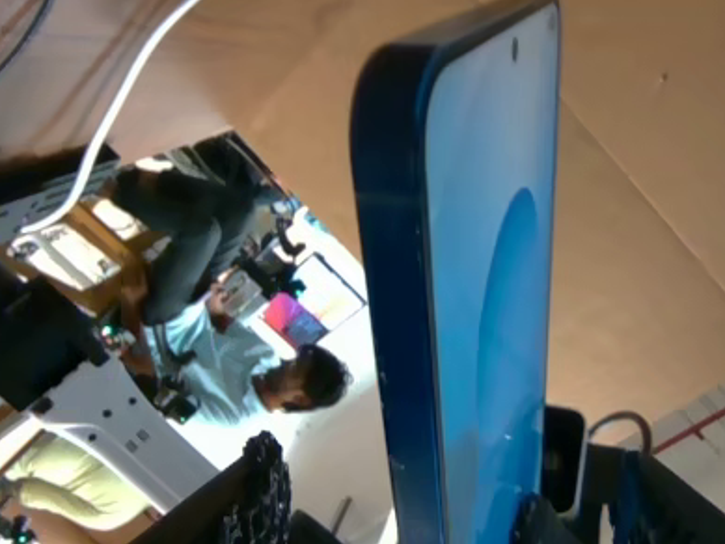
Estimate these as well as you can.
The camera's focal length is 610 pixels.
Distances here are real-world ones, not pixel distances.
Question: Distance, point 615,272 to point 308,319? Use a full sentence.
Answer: As the crow flies, point 615,272 to point 308,319 is 90.5 inches.

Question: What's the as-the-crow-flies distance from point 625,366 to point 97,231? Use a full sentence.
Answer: Point 625,366 and point 97,231 are 75.4 inches apart.

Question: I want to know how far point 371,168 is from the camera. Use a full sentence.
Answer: The camera sees point 371,168 at a depth of 2.3 inches.

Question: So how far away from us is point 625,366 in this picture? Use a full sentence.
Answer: The z-distance from the camera to point 625,366 is 34.3 inches.

